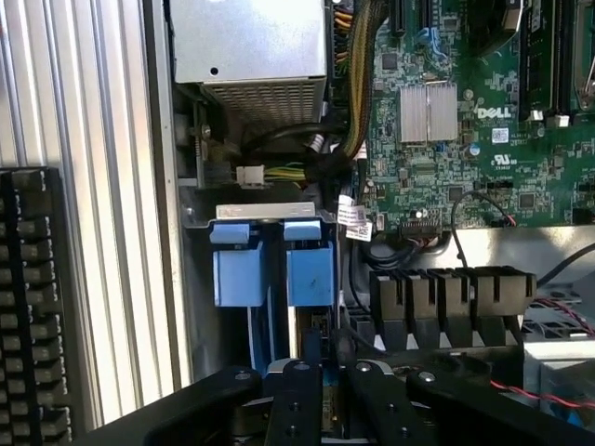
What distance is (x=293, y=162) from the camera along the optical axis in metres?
0.237

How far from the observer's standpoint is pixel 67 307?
12.82 inches

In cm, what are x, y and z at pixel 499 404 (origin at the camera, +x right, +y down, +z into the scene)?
(4.8, 4.2, 8.5)

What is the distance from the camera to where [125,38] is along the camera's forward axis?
0.314m

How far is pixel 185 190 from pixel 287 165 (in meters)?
0.086

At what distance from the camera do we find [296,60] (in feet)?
0.485

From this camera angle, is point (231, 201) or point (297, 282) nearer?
point (297, 282)

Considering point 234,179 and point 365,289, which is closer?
point 234,179

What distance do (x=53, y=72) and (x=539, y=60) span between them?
0.397m

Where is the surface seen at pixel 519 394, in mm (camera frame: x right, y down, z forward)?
(139, 105, 227)

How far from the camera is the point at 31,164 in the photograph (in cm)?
32.4

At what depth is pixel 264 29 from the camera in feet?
0.482

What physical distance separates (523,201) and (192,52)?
0.910 feet

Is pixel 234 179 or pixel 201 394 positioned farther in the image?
pixel 234 179

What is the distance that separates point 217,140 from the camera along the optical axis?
0.195m

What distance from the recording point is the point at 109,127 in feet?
1.057

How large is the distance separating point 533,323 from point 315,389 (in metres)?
0.231
